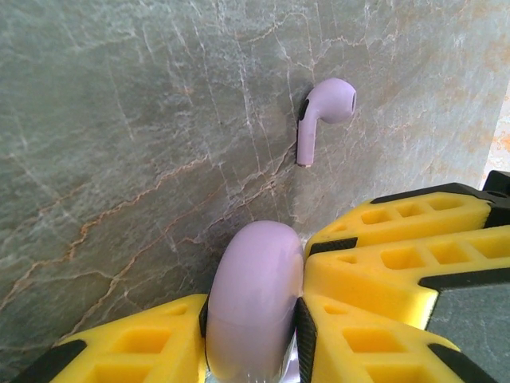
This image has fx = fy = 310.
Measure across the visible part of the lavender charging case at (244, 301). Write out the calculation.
Physical span ~ 2.3 cm
Edge pixels: (209, 296), (295, 309)
Span in pixels = sqrt((295 - 209)**2 + (309 - 296)**2) = 87 px
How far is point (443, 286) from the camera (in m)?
0.074
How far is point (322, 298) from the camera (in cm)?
8.4
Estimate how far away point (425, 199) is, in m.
0.118
